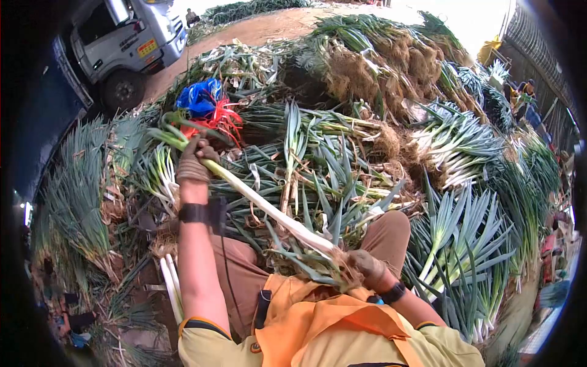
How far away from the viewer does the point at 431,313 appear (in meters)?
0.275

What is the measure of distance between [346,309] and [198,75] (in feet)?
5.562

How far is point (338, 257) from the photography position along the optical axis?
0.329 metres

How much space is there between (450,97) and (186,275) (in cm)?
233.9

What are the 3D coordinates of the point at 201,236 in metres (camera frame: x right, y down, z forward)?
(-0.184, 0.088, 0.308)

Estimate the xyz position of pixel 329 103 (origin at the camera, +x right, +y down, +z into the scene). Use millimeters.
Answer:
(212, -619, 1254)

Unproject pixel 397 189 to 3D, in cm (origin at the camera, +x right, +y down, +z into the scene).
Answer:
(50.9, 0.2, 90.0)

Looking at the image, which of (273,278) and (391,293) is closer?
(391,293)

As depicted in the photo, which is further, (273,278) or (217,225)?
(273,278)

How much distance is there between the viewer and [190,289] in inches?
9.69

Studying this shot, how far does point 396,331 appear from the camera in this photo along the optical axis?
0.560 ft

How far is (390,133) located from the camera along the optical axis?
985mm

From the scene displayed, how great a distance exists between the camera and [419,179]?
41.36 inches

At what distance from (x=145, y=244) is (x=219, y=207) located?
1.246m

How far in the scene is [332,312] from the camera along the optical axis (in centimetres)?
20.6

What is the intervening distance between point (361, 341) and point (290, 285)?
12.39 inches

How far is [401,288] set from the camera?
1.068 ft

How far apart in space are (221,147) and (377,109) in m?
1.176

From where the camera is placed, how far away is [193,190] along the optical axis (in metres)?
0.327

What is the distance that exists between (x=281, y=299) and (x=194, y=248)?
0.817 feet
